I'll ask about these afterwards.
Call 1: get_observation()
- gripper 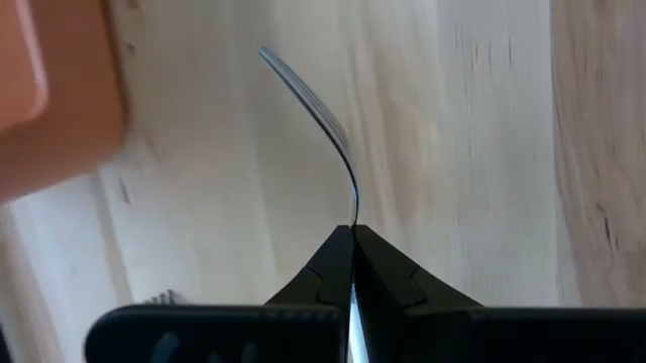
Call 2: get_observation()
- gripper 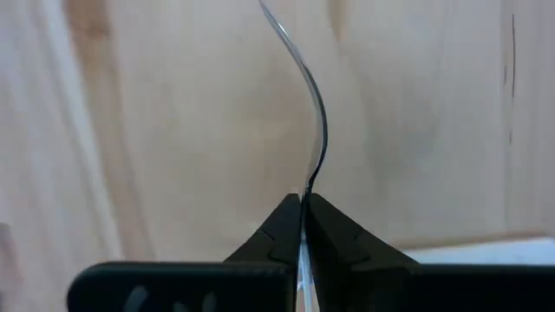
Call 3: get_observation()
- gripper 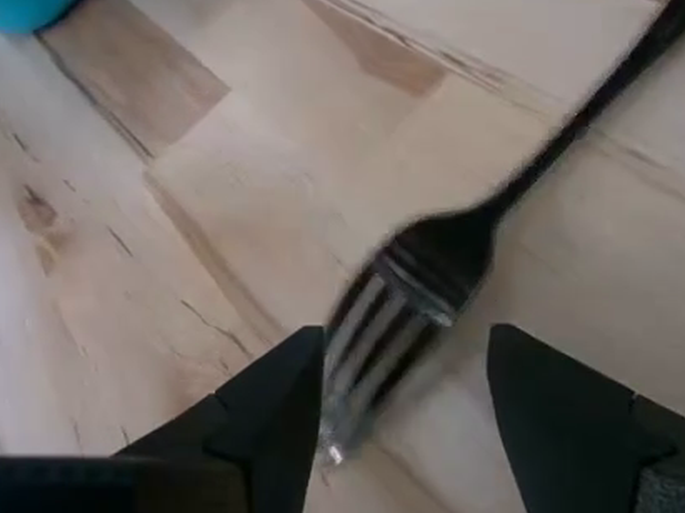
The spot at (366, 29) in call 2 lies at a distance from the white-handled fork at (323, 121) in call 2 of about 40 mm.
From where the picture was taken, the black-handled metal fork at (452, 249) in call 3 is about 111 mm away.
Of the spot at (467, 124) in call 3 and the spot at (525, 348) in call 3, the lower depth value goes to the spot at (525, 348) in call 3.
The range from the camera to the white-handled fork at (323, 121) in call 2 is 116 mm.
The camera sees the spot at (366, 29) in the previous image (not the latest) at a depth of 112 mm.
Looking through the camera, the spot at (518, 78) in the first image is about 133 mm away.
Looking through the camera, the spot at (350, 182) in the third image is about 144 mm away.
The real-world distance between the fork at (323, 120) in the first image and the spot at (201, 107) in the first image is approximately 59 mm.
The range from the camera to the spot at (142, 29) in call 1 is 152 mm.
